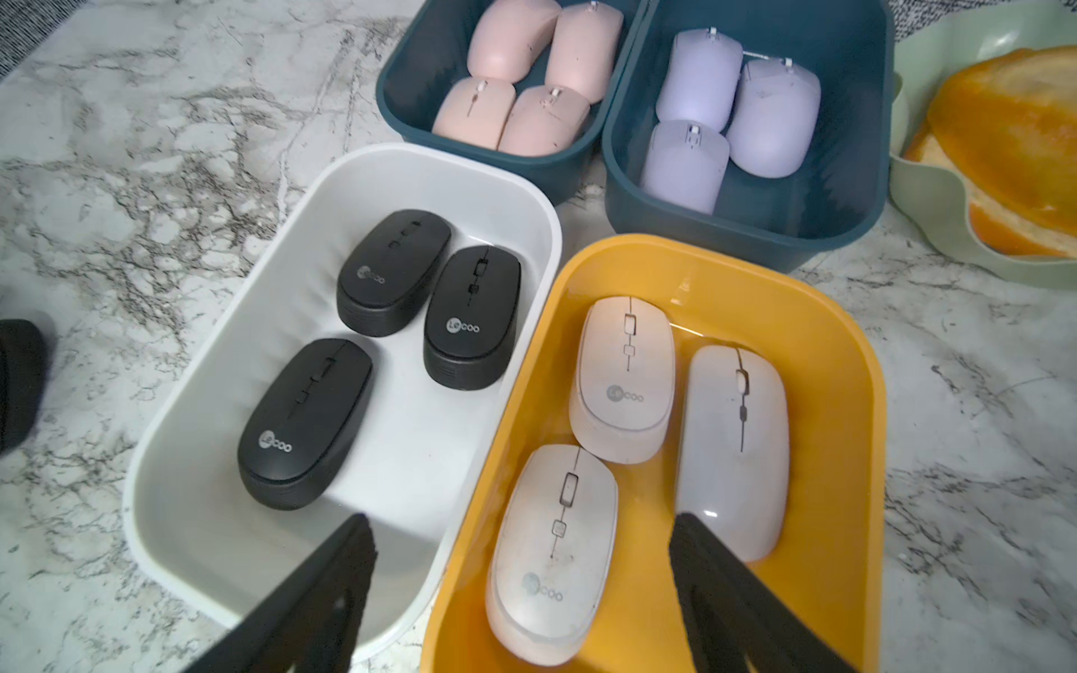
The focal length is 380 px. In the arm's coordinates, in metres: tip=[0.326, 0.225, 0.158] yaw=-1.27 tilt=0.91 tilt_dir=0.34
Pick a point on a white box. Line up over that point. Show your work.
White box: at (175, 408)
Going straight down, the gripper lands at: (538, 531)
Error right in the picture ≈ -0.184 m
Error up in the picture ≈ 0.051 m
Picture right, in the arm's axes = (cos(yaw), sin(yaw)) = (cos(-1.27), sin(-1.27)) = (0.296, -0.955)
Picture up, in the arm's axes = (-sin(yaw), cos(yaw)) = (0.955, 0.296)
Move = error right × picture right + error up × picture up = -0.184 × (0.296, -0.955) + 0.051 × (0.955, 0.296) = (-0.006, 0.191) m
Target = tip + move = (0.326, 0.225) + (-0.006, 0.191) = (0.320, 0.416) m
Distance to move = √((-0.006)² + 0.191²) = 0.191 m
Lined up already (within 0.02 m)? 0.191 ≥ 0.02, so no
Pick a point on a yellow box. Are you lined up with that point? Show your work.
Yellow box: at (845, 360)
Going straight down, the gripper lands at: (538, 531)
Error right in the picture ≈ 0.157 m
Error up in the picture ≈ 0.075 m
Picture right, in the arm's axes = (cos(yaw), sin(yaw)) = (cos(-1.27), sin(-1.27)) = (0.296, -0.955)
Picture up, in the arm's axes = (-sin(yaw), cos(yaw)) = (0.955, 0.296)
Move = error right × picture right + error up × picture up = 0.157 × (0.296, -0.955) + 0.075 × (0.955, 0.296) = (0.118, -0.128) m
Target = tip + move = (0.326, 0.225) + (0.118, -0.128) = (0.444, 0.097) m
Distance to move = √(0.118² + (-0.128)²) = 0.174 m
Lined up (within 0.02 m)? 0.174 ≥ 0.02, so no
